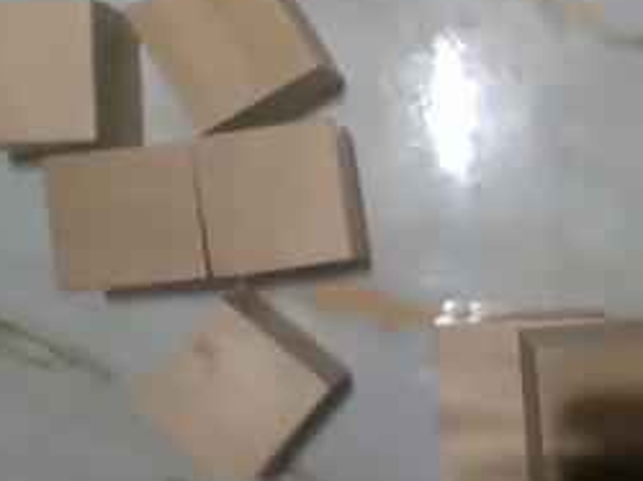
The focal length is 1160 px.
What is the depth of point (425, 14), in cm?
44.3
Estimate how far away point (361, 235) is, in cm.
42.8
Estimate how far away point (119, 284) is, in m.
0.40
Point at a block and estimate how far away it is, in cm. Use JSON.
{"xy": [227, 29], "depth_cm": 39.4}
